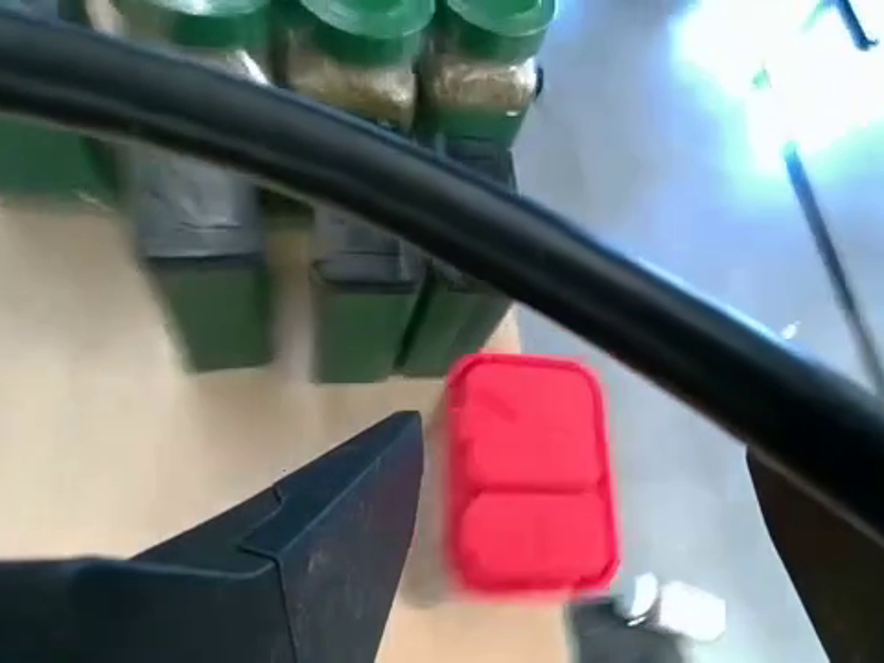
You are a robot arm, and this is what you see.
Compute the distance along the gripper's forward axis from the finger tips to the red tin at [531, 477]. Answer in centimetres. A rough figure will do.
about 3 cm
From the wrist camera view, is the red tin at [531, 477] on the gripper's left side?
yes
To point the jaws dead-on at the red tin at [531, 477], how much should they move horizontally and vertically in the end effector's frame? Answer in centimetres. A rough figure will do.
1 cm to the left / 3 cm down
